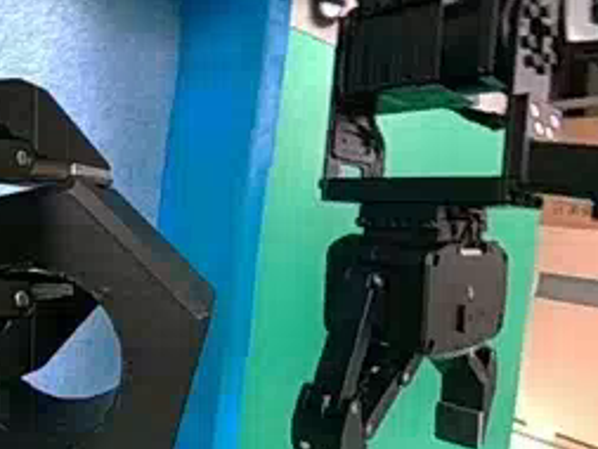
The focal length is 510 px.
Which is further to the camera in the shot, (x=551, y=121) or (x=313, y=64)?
(x=313, y=64)

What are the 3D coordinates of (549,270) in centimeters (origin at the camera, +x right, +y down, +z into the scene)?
(116.5, 21.5, 232.6)

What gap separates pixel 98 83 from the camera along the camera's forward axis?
13.52 inches

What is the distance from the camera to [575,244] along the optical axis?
7.432 ft

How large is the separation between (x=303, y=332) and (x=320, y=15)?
1.13m

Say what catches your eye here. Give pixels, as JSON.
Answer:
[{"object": "nut", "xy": [157, 350]}]

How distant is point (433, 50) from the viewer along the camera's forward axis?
0.732 feet

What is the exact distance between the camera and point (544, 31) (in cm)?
21.3

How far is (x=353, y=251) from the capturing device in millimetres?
232

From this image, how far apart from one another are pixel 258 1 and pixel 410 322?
0.754 ft

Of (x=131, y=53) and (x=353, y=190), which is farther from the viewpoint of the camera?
(x=131, y=53)

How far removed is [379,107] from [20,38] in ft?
0.72

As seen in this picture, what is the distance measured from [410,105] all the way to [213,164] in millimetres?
144

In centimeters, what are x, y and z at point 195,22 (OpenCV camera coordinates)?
(-7.4, -14.5, 36.9)

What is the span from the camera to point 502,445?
0.89 meters

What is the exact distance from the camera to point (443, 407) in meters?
0.29

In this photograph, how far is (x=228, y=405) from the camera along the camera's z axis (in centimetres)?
32.9

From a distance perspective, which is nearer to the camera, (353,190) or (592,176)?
(592,176)
